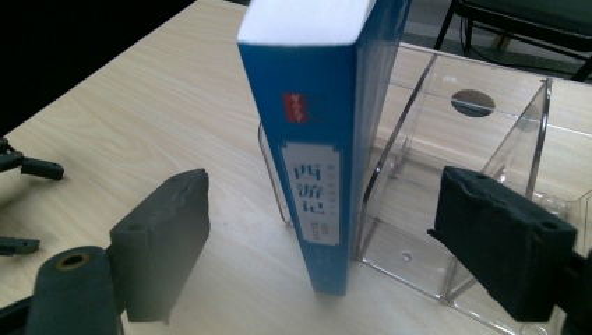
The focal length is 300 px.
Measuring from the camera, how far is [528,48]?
1.319 m

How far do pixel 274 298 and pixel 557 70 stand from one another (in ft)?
5.037

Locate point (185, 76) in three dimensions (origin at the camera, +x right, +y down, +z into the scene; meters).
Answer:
(-0.171, -0.141, 0.468)

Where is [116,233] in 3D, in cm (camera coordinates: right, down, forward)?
(-3.7, 1.4, 6.3)

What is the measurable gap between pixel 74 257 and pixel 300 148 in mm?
63

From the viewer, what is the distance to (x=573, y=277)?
62mm

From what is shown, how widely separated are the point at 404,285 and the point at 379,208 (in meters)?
0.074

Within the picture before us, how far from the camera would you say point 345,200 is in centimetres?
11.9

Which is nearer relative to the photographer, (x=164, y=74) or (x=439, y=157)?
(x=439, y=157)

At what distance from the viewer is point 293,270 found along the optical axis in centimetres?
27.9

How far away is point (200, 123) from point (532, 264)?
0.393 meters

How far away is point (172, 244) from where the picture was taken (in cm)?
7.3

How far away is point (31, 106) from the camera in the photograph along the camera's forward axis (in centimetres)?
70.4

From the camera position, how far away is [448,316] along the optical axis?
24.4cm

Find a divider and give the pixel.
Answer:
[391,147]

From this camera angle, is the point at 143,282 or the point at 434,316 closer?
the point at 143,282

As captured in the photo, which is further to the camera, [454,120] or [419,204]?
[454,120]

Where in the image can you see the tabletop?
(472, 102)

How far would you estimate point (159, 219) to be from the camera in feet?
0.224
